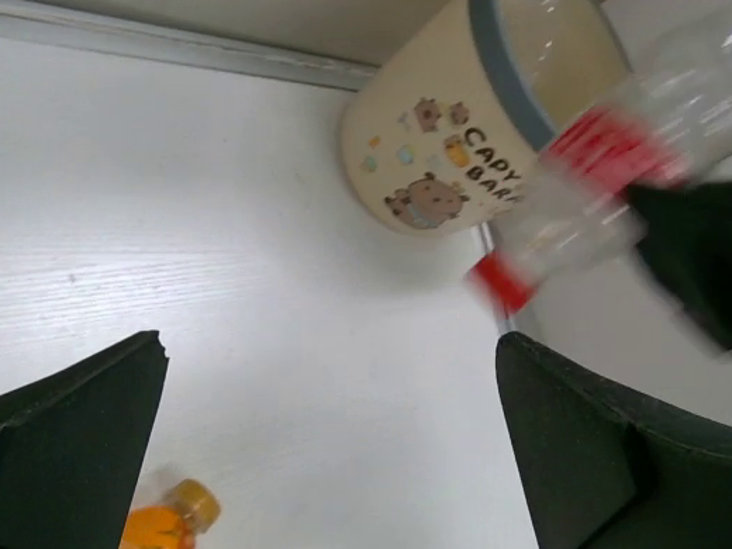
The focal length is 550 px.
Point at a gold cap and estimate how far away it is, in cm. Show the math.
Position in the image: (194, 499)
Edge pixels: (181, 481), (213, 522)
Apparent span = √((213 - 181)² + (522 - 481)²) = 52 px
Actual span ≈ 3.9 cm
Distance from the camera = focal length · actual span / apparent span = 550 · 3.9 / 52 = 41.2 cm
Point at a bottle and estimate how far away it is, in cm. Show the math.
Position in the image: (714, 80)
Edge pixels: (601, 99), (673, 183)
Apparent span = √((673 - 601)² + (183 - 99)²) = 111 px
Actual span ≈ 4.7 cm
Distance from the camera = focal length · actual span / apparent span = 550 · 4.7 / 111 = 23.3 cm
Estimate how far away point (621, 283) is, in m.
0.694
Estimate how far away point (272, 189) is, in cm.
56.9
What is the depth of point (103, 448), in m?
0.115
